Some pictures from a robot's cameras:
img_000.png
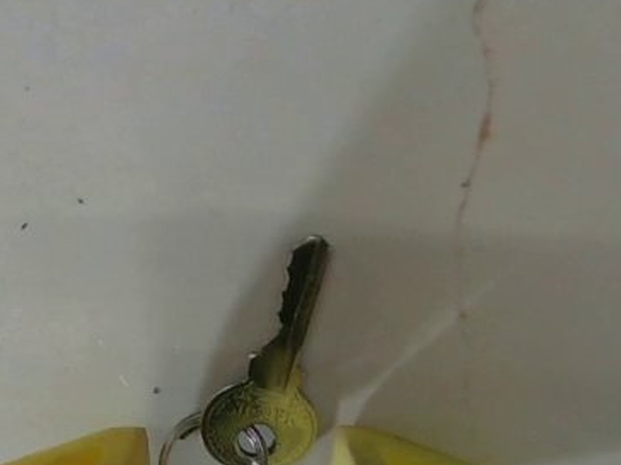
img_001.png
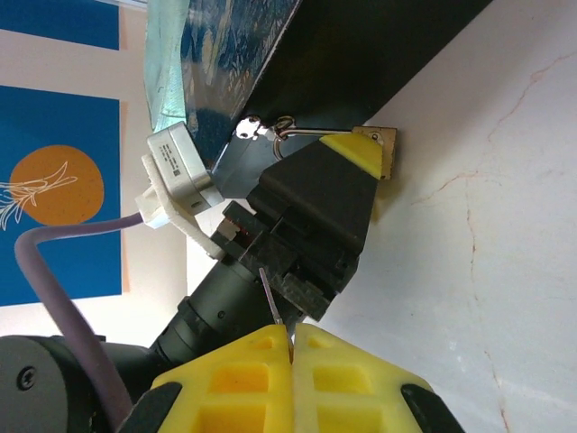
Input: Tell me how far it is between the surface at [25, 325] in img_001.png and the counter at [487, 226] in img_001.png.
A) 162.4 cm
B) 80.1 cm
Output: B
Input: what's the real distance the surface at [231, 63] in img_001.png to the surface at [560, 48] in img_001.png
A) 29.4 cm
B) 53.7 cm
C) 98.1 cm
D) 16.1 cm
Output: D
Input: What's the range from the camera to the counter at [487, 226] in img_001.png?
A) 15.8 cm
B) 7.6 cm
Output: A
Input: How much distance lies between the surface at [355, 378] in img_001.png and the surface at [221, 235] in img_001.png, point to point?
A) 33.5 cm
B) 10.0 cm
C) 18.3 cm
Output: B
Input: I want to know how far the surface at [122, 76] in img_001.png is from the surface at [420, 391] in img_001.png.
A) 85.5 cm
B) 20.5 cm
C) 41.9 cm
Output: A
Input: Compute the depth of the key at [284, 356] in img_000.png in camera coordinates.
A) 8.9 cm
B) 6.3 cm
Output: A
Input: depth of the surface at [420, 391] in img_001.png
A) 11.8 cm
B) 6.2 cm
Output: B
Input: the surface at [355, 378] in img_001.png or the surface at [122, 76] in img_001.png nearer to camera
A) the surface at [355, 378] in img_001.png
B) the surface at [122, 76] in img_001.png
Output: A
